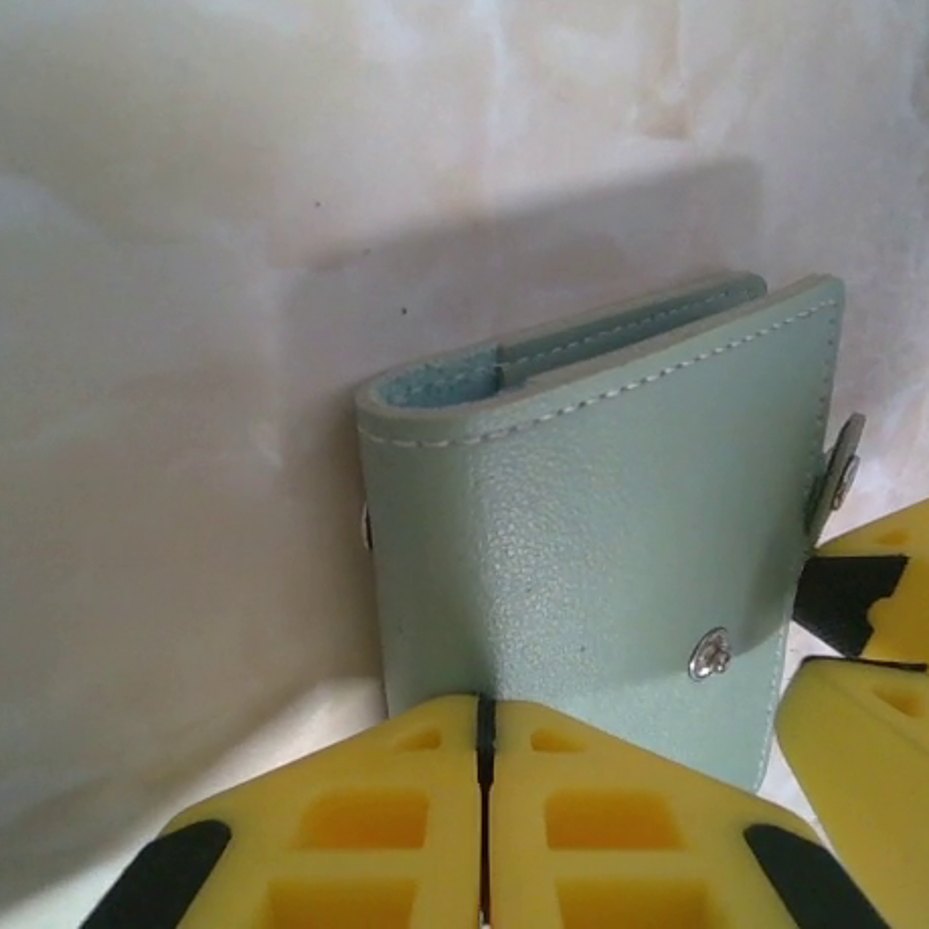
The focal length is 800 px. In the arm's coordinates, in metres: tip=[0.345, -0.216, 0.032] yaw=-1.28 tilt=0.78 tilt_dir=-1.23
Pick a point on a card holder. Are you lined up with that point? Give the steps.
Card holder: pixel (604, 488)
Spot straight below the gripper: (396, 671)
Offset right in the image ≈ 0.015 m
Offset up in the image ≈ 0.029 m
Image right, in the arm's axes = (cos(yaw), sin(yaw)) = (cos(-1.28), sin(-1.28)) = (0.287, -0.958)
Image up, in the arm's axes = (-sin(yaw), cos(yaw)) = (0.958, 0.287)
Move = offset right · image right + offset up · image up = 0.015 · (0.287, -0.958) + 0.029 · (0.958, 0.287) = (0.032, -0.006) m
New position = tip + move = (0.345, -0.216) + (0.032, -0.006) = (0.377, -0.222) m
Distance to move = √(0.032² + (-0.006)²) = 0.033 m
Lined up (within 0.02 m)? 0.033 ≥ 0.02, so no
